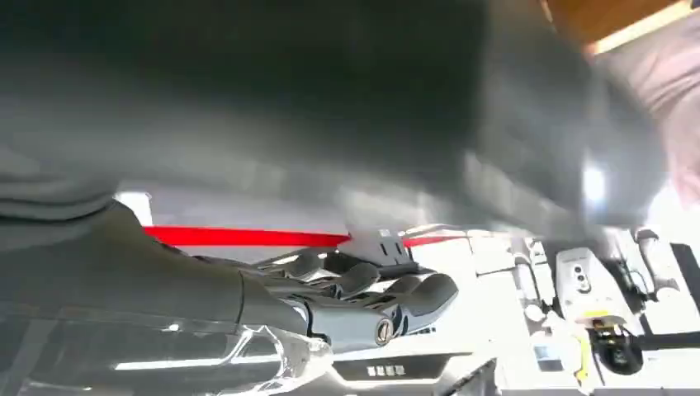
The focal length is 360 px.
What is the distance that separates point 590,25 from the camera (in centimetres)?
29.8

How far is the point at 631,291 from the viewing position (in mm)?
1663

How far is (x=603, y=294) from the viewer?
65.37 inches
